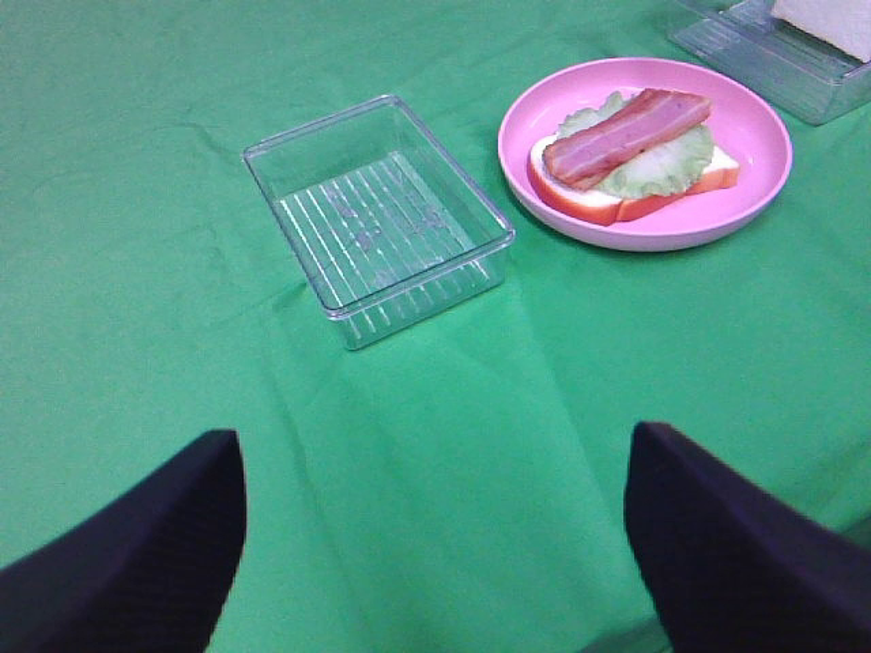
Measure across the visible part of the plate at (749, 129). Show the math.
Real size ≈ 20.7 cm
Edge pixels: (498, 154), (791, 154)
Size in pixels = 791 - 498 = 293 px
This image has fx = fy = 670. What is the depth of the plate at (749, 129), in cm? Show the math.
Distance from the camera = focal length · real size / size in pixels = 670 · 20.7 / 293 = 47.3 cm
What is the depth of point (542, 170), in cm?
50.3
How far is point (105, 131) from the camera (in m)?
0.63
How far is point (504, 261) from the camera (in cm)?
44.9
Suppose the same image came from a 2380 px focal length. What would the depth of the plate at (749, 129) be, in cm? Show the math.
Distance from the camera = focal length · real size / size in pixels = 2380 · 20.7 / 293 = 168.1 cm
